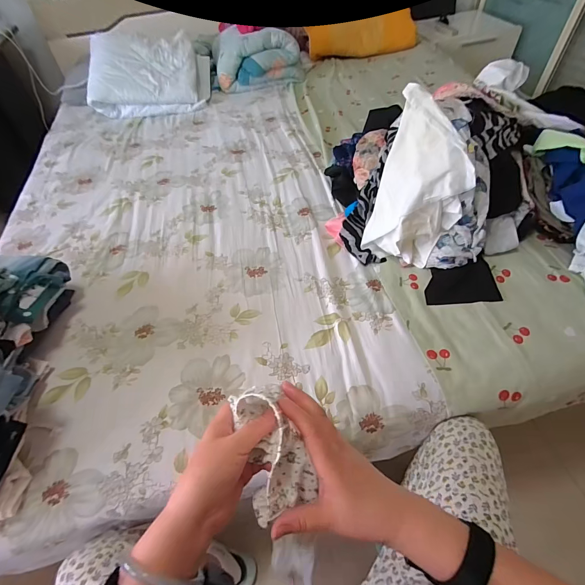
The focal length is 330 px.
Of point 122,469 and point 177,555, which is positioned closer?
point 177,555

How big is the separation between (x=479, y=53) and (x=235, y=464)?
231.2cm

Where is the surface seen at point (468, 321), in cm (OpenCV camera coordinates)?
(36.7, 6.0, 68.5)

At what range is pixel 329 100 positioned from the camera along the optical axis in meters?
1.368

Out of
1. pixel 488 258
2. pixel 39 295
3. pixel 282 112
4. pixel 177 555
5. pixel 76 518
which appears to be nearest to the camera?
pixel 177 555

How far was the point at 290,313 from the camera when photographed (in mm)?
717

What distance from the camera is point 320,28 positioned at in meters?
1.612

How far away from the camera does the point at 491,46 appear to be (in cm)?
179.8

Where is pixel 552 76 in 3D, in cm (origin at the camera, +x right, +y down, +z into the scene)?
(139.0, -115.1, 175.9)

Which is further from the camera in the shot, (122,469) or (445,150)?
(445,150)

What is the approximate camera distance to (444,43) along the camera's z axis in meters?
1.767

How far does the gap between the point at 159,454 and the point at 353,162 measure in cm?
80.4

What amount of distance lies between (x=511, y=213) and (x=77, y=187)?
50.81 inches

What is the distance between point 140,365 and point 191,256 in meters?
0.311

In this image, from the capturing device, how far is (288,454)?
1.065ft

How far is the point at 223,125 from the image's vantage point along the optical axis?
1.303m

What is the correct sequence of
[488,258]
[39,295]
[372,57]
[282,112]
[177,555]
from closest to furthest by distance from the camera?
[177,555] < [39,295] < [488,258] < [282,112] < [372,57]

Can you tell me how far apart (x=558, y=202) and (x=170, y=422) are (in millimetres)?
900

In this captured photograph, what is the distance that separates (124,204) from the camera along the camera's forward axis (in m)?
1.013

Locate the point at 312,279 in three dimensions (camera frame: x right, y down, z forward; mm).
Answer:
(47, -30, 771)

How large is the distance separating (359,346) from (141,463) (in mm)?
434

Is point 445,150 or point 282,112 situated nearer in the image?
point 445,150

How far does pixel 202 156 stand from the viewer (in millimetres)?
1173
